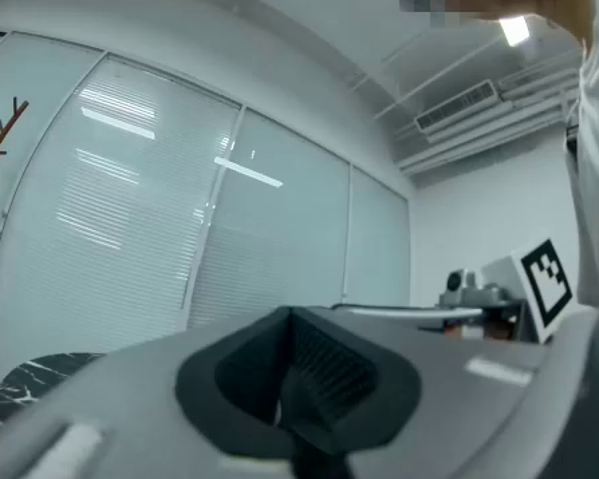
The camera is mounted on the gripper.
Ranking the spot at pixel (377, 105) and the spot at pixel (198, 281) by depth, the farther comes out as the spot at pixel (377, 105).
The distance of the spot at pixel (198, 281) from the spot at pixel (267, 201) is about 0.7 m.
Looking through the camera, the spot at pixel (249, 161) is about 1.4 m away.
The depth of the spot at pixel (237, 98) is 1.3 m.
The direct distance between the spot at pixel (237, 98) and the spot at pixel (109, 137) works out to 1.0 m.
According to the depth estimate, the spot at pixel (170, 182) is 1.0 m from the camera.
